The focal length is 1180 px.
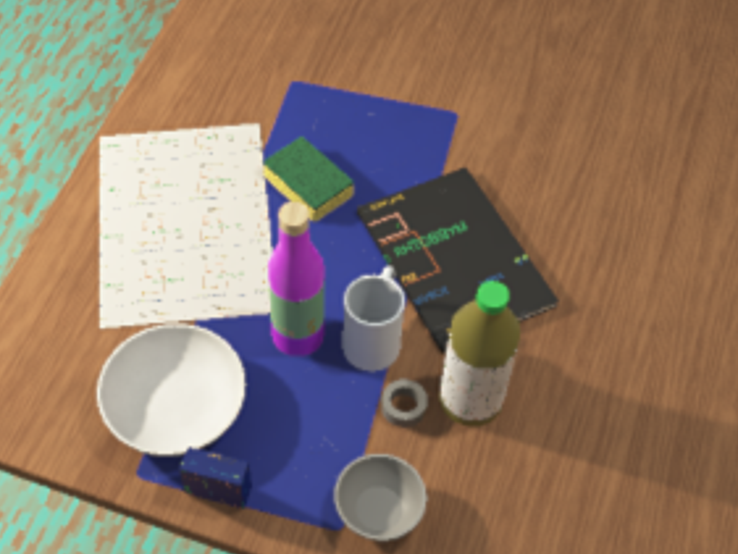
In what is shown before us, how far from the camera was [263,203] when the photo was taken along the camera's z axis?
1.48 m

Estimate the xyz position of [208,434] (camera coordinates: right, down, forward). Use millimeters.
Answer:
(-176, 171, 1282)

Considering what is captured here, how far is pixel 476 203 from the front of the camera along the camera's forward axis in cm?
147.6

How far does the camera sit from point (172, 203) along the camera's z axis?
4.843 ft

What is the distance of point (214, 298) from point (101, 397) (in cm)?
19.6

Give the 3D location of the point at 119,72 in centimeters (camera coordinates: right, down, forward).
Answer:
(-52.0, -42.6, 242.0)

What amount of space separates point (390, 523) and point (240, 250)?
1.286 feet

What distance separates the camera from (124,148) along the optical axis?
152.5 centimetres

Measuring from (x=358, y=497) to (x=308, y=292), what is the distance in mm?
223

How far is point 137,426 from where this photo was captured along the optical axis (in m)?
1.29

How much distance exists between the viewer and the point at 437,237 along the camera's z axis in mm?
1444

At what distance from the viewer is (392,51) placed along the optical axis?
1.64 metres

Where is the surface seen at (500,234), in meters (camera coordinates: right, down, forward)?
(0.157, -0.051, 1.449)

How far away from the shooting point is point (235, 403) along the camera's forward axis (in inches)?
50.97

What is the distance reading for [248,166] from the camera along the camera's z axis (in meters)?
1.51
